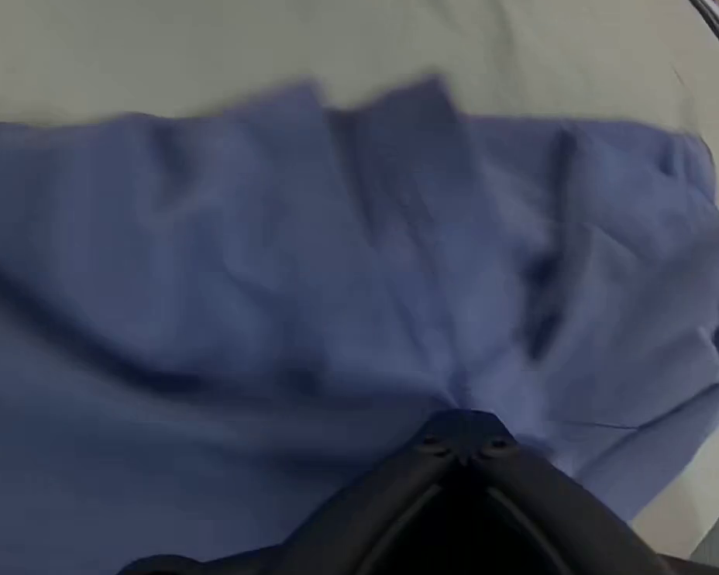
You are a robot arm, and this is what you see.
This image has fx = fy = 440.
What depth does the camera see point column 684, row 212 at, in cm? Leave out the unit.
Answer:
18.6
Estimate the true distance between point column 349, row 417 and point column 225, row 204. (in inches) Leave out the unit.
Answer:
2.7
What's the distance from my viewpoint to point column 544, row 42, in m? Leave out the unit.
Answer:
0.220
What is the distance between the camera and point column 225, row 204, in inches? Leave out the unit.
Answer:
5.0
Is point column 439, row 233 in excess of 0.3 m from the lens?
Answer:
No.
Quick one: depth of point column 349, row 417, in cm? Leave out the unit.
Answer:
12.1
